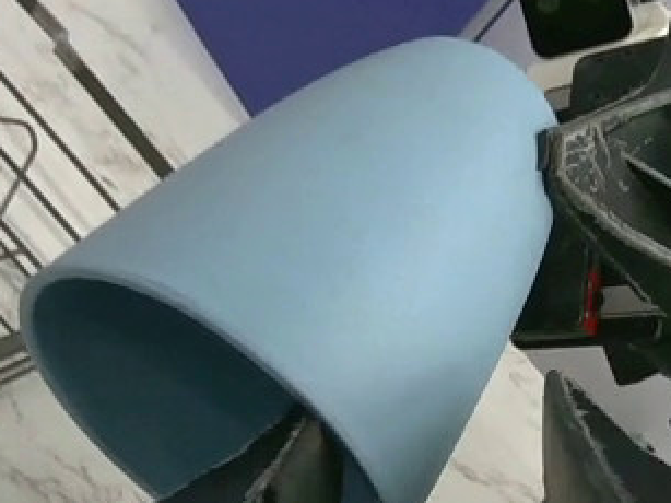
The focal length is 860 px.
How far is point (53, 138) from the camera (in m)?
0.554
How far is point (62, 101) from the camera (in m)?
0.585
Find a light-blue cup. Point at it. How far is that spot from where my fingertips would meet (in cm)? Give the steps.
Where the fingertips would meet: at (442, 401), depth ≈ 14.9 cm
Light-blue cup: at (339, 259), depth ≈ 13.4 cm
Ahead = object depth − fingertip depth = 13.4 − 14.9 = -1.5 cm
Right of the fingertips ≈ -1.6 cm
Down from the fingertips ≈ -2.4 cm
Distance = √(ahead² + right² + down²) = √((-1.5)² + (-1.6)² + (-2.4)²) = 3.3 cm
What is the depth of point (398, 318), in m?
0.137
